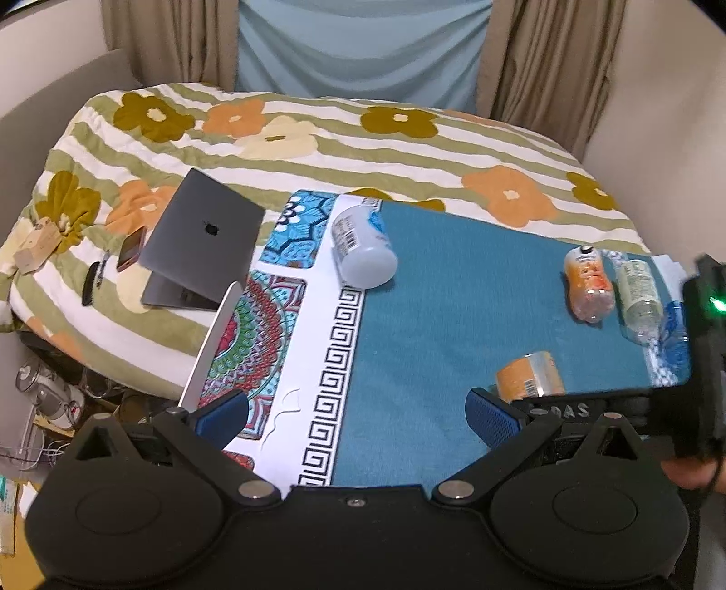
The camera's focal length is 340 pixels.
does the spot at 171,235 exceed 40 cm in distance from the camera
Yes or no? yes
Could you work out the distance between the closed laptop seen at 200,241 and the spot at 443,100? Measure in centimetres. 138.3 cm
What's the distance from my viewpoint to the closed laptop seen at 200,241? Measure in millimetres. 587 mm
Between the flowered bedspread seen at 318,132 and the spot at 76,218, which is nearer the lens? the spot at 76,218
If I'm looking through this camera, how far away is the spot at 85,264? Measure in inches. 24.4 in
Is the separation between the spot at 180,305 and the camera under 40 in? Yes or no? yes
